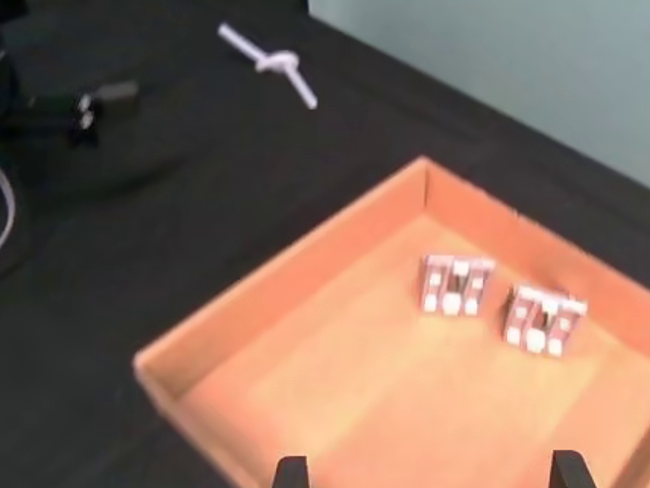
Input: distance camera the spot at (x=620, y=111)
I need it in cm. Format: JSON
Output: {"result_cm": 69.7}
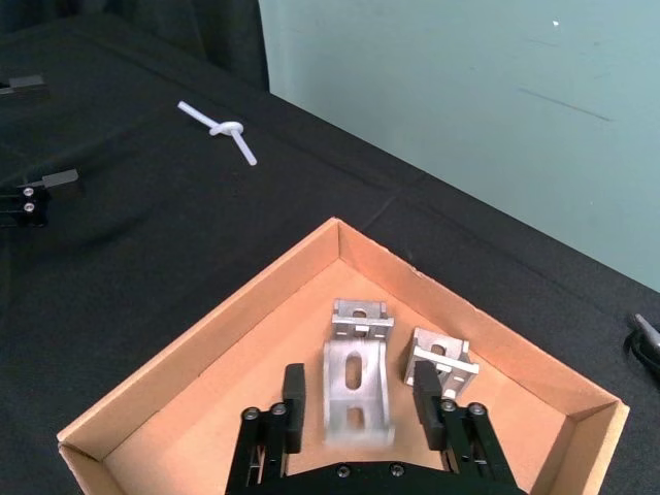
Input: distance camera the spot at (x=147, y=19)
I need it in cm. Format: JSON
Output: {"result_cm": 68.2}
